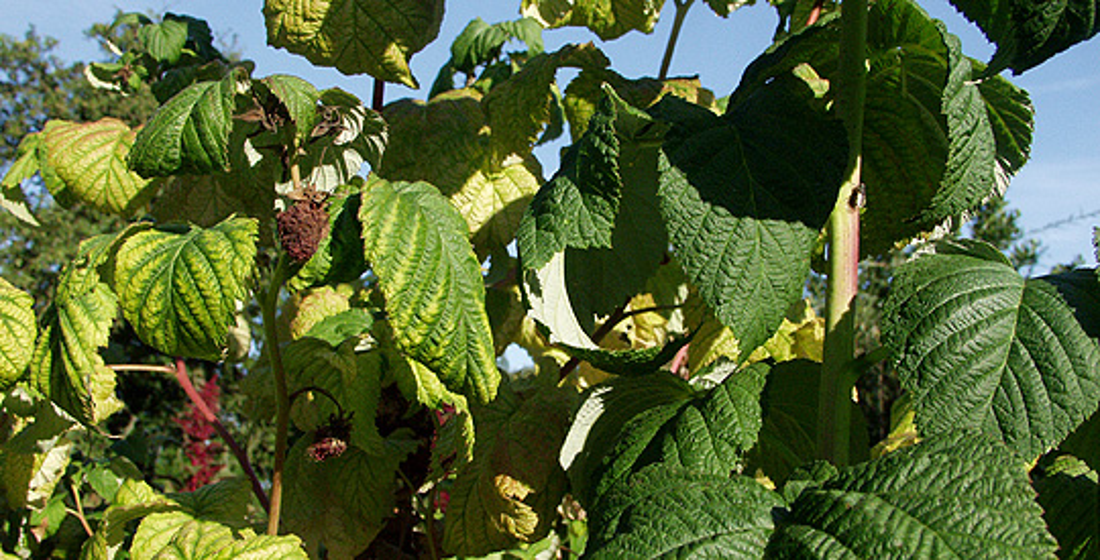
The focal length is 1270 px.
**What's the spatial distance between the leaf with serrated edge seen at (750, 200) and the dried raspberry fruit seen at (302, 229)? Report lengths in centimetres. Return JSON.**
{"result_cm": 13.7}

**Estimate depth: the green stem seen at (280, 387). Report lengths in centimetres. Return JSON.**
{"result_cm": 41.4}

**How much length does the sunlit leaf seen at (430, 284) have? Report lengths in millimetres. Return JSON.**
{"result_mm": 71}

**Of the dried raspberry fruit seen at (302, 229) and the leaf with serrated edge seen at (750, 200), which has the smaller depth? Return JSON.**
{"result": "leaf with serrated edge"}

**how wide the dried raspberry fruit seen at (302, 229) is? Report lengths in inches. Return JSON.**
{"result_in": 0.6}

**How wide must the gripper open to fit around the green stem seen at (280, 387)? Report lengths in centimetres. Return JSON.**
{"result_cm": 0.3}

